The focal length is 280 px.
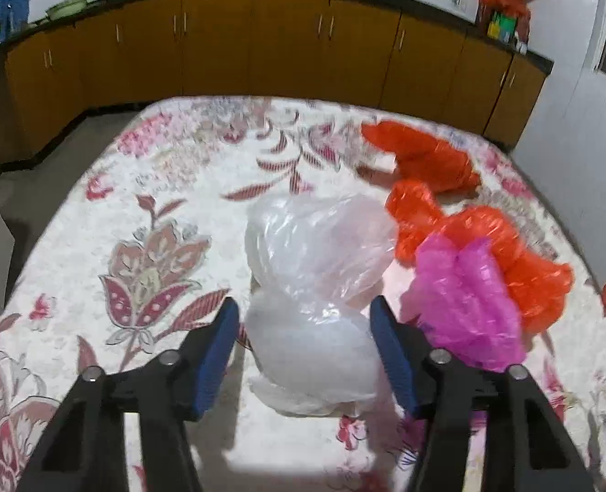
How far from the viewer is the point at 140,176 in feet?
0.71

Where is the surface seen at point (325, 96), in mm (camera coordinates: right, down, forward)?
(124, -836, 1411)

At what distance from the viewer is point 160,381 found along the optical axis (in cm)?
6.6

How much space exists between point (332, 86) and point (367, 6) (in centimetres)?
51.3

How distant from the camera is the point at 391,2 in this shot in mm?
969

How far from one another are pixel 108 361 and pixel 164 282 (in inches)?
2.37

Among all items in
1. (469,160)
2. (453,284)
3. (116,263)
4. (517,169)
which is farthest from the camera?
(517,169)

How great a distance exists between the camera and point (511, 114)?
1385 mm

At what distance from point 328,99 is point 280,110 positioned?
1301 millimetres

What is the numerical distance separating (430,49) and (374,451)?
5.608 ft

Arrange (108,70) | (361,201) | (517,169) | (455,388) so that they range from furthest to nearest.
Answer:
(517,169) > (108,70) > (361,201) > (455,388)

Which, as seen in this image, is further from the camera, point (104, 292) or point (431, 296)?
point (104, 292)

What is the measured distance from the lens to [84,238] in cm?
16.4

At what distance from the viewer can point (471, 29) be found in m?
1.00

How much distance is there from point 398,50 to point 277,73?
0.68 meters

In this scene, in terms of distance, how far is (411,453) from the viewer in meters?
0.10

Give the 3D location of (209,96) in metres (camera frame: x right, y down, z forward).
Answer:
(-0.533, -0.845, 1.366)

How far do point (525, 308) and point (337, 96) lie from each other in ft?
5.12

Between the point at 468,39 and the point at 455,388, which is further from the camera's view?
the point at 468,39

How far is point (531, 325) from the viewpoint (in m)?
0.12

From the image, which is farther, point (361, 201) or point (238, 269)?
point (238, 269)

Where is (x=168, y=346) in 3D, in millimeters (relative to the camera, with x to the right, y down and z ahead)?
(-71, 53, 129)

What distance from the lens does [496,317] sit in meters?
0.09
